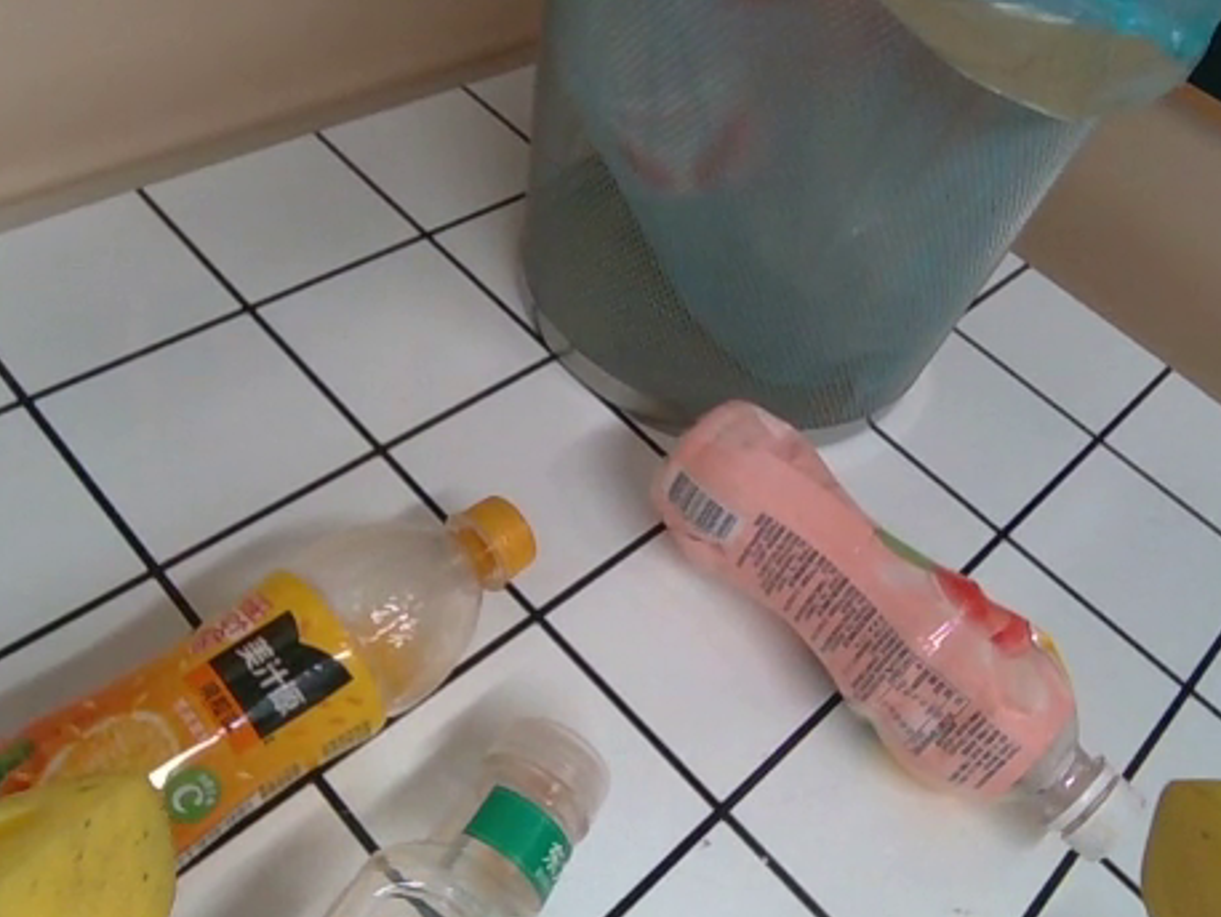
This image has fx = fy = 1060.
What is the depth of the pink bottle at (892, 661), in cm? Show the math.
Real size ~ 6.1 cm
Edges: (850, 705), (969, 582)
Size in pixels = sqrt((969 - 850)**2 + (705 - 582)**2) = 171 px
Distance = focal length * real size / size in pixels = 1060 * 6.1 / 171 = 37.8 cm
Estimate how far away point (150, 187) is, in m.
0.51
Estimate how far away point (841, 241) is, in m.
0.38
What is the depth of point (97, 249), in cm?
48.0
